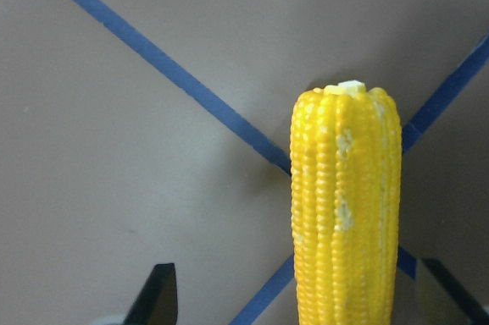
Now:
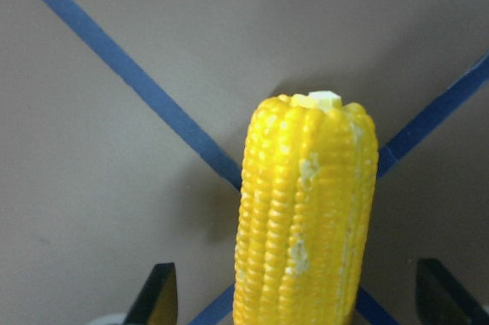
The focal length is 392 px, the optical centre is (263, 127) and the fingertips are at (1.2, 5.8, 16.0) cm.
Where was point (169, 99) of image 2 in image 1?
[223, 103]
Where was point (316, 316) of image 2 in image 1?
[364, 264]
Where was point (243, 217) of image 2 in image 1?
[295, 190]
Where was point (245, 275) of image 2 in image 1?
[302, 237]
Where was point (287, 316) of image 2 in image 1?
[340, 265]
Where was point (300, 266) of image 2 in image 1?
[346, 223]
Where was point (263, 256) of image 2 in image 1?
[315, 219]
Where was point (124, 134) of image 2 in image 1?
[189, 136]
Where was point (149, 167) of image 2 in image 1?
[212, 161]
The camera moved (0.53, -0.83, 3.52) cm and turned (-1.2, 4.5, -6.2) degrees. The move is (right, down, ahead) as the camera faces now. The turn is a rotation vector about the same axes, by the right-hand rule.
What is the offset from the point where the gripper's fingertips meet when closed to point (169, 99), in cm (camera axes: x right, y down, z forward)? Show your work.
Same point in image 1: (223, 103)
Lens distortion: small
Without the rotation = (223, 103) rotated by (1.2, -4.5, 6.2) degrees = (195, 89)
Parallax in x = 195 − 169 = 26 px
Pixels from centre = 195 − 263 = -68 px
Depth = (focal length × move right − pixels from centre × move ahead) ÷ parallax = (392 × 0.53 − (-68) × 3.52) ÷ 26 = (207.76 − (-239.36)) ÷ 26 = 447.12 ÷ 26 = 17.2 cm
Right of the camera = (x − centre x) × depth ÷ focal length = (169 − 263) × 17.2 ÷ 392 = -4.1 cm
Down from the camera = (y − centre y) × depth ÷ focal length = (99 − 127) × 17.2 ÷ 392 = -1.2 cm
Offset = (right, down, depth) − fingertips = (-4.1, -1.2, 17.2) − (1.2, 5.8, 16.0) = (-5.3, -7.0, 1.2) cm
Between the fingers? no
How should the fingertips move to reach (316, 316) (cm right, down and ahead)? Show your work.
Same point in image 1: (364, 264)
Lens distortion: small
Without the rotation = (364, 264) rotated by (1.2, -4.5, 6.2) degrees = (317, 261)
Parallax in y = 261 − 316 = -55 px
Pixels from centre = 261 − 127 = 134 px
Depth = (focal length × move down − pixels from centre × move ahead) ÷ parallax = (392 × (-0.83) − 134 × 3.52) ÷ (-55) = (-325.36 − 471.68) ÷ (-55) = -797.04 ÷ (-55) = 14.5 cm
Right of the camera = (x − centre x) × depth ÷ focal length = (316 − 263) × 14.5 ÷ 392 = 2.0 cm
Down from the camera = (y − centre y) × depth ÷ focal length = (316 − 127) × 14.5 ÷ 392 = 7.0 cm
Offset = (right, down, depth) − fingertips = (2.0, 7.0, 14.5) − (1.2, 5.8, 16.0) = (0.8, 1.2, -1.5) cm
Between the fingers? maybe
